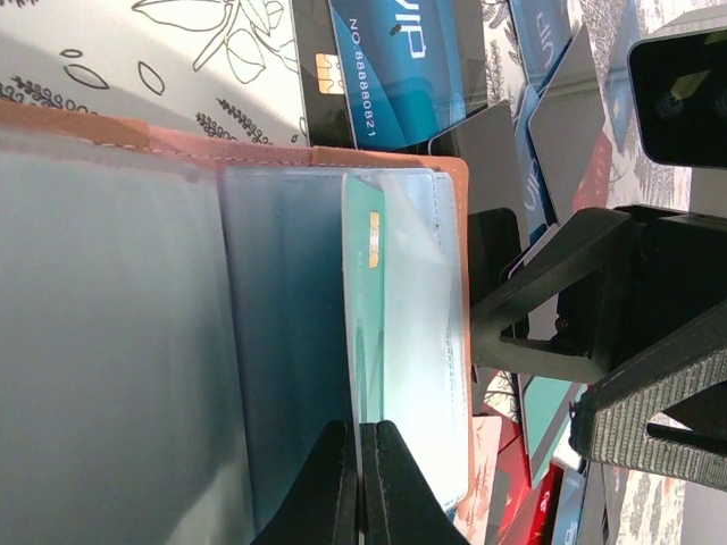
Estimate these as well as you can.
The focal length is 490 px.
Depth to the point at <316, 256>, please. [cm] Say it as you would aloud. ten centimetres
Taking 40 centimetres as the threshold, is the point at <631, 137> beyond it from the camera? no
Compute the depth of the point at <364, 100> in camera coordinates. [cm] Say it as you would aloud. twelve centimetres
Please estimate how far the point at <631, 137> lies from the point at <316, 256>. [cm] Say it as you would aloud. thirty centimetres
is the camera less than 12 centimetres away from the point at <368, 449> yes
Work out how far the point at <224, 357> is from the camera's viewpoint. [cm] Say it as you would aloud. nine centimetres
